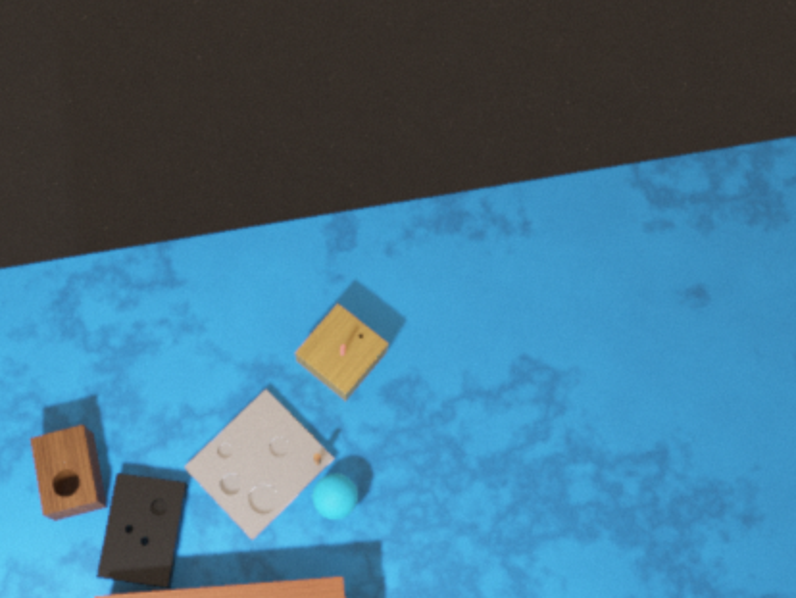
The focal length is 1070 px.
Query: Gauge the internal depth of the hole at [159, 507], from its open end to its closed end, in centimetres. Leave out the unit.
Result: 0.8
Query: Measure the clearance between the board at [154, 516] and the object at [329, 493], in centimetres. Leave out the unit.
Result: 11.4
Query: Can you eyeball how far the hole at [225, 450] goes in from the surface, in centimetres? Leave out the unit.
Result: 0.5
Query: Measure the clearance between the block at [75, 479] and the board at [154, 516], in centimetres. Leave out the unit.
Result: 0.6
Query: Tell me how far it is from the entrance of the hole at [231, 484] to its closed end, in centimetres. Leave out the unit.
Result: 0.7
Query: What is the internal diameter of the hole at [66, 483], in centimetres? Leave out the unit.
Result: 2.4
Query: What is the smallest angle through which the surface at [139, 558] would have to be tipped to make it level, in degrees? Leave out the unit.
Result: 0
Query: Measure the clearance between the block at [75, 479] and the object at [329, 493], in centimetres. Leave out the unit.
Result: 18.6
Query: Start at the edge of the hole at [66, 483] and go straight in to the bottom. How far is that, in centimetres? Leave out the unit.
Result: 3.5
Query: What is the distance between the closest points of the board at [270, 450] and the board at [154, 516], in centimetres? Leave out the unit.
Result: 0.8
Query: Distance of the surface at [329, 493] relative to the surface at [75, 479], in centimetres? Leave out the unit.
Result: 23.2
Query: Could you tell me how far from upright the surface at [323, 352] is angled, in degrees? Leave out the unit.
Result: 90
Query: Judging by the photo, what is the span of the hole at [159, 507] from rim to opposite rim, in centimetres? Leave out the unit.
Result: 1.5
